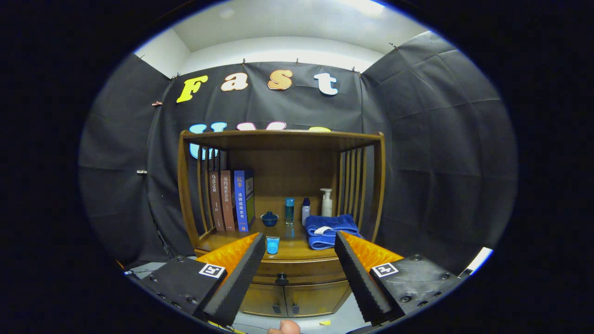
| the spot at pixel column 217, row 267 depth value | 0.062 meters |
